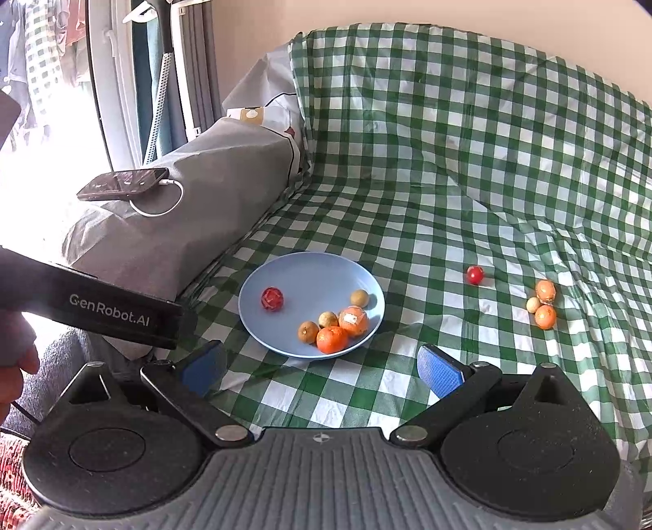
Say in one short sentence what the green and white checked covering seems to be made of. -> It seems to be made of woven fabric.
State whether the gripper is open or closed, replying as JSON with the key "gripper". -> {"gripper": "open"}
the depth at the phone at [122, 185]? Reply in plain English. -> Depth: 36.7cm.
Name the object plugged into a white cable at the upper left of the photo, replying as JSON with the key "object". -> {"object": "smartphone"}
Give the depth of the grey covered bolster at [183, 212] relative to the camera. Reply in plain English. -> The camera is 39.3cm from the grey covered bolster at [183, 212].
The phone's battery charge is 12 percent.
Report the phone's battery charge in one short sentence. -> The phone's battery charge is 12 percent.
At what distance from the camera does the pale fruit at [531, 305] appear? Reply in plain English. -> It's about 40.7cm away.
